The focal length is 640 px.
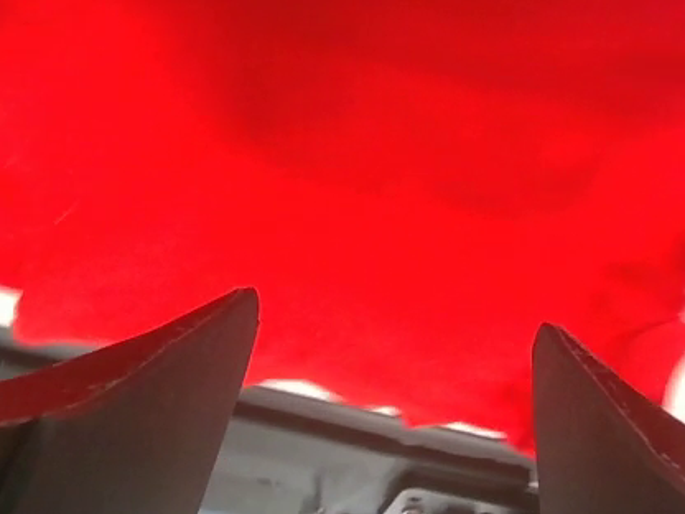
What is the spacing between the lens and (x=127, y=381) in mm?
86

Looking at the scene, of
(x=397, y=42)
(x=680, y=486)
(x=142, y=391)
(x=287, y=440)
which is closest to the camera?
(x=680, y=486)

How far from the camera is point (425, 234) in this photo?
0.661 ft

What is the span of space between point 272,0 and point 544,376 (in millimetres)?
101

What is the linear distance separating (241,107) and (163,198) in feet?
0.16

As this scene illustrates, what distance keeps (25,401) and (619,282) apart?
0.18 metres

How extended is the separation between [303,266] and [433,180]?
60mm

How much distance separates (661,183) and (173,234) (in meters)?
0.15

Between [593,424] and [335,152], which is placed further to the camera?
[335,152]

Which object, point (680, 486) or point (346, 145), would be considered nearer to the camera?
point (680, 486)

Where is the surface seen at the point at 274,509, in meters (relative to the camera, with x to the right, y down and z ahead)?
(-0.039, 0.147, 0.385)

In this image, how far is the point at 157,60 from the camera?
0.16m

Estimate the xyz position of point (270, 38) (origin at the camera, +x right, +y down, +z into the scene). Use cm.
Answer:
(-1.7, -5.2, 15.2)

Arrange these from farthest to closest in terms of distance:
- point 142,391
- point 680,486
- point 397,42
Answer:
point 397,42 > point 142,391 > point 680,486

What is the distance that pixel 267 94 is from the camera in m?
0.17

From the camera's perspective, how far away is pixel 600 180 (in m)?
0.18

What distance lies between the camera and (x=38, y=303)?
0.814 feet

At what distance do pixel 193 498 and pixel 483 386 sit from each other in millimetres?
169

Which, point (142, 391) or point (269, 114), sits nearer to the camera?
point (142, 391)

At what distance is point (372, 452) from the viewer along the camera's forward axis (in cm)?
31.9

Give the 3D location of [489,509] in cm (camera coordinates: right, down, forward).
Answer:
(8.0, 13.7, 34.6)

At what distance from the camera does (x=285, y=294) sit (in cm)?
23.3

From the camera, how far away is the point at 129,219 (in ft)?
0.70
